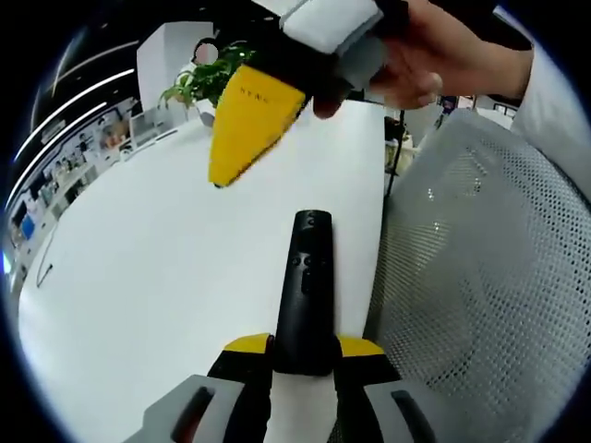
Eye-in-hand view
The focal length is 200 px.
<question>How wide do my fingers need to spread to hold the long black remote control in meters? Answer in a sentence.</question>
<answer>Side to side, the width of the long black remote control is about 0.035 m.</answer>
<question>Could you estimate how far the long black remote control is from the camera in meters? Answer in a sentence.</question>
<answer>The long black remote control lies at roughly 0.100 m from the camera.</answer>
